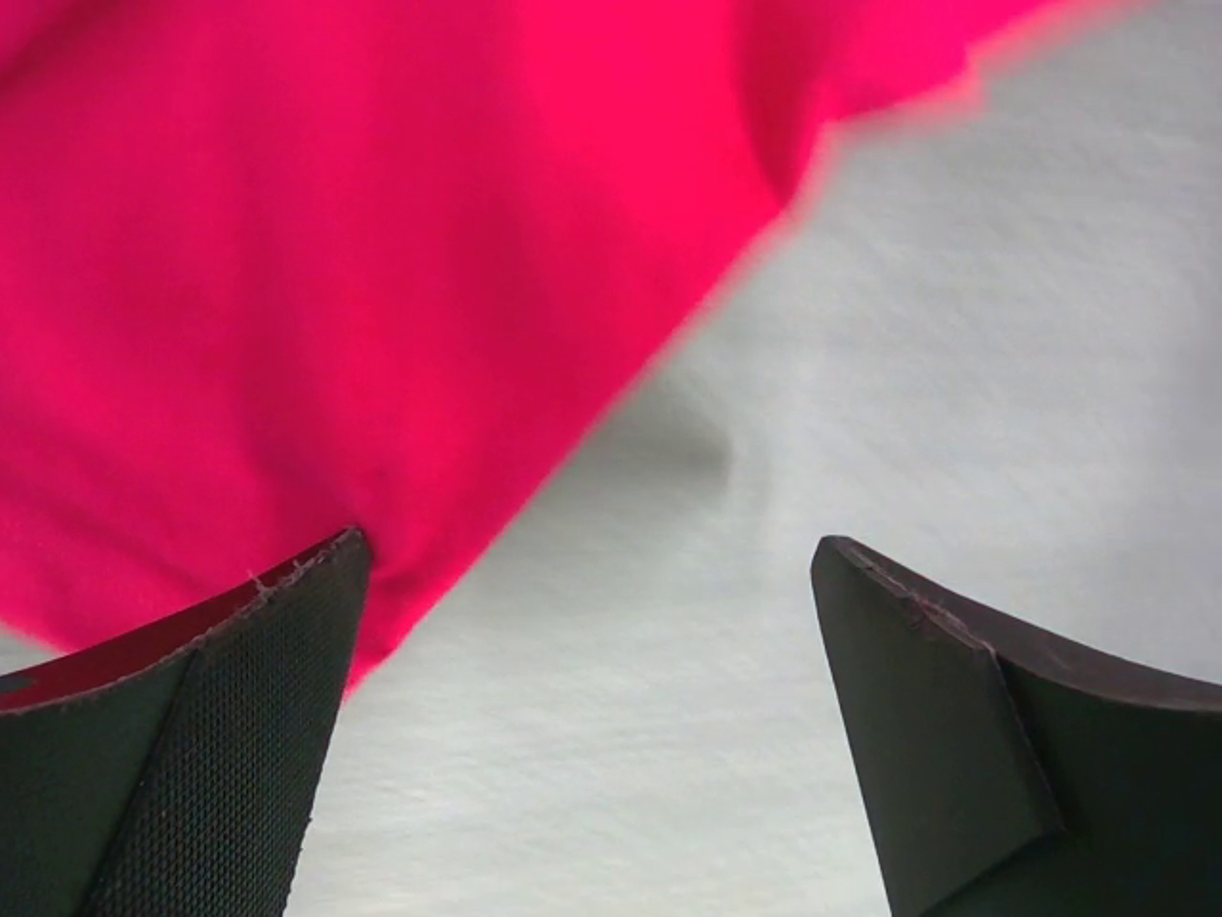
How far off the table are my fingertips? 17 millimetres.
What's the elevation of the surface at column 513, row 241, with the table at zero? 0 millimetres.
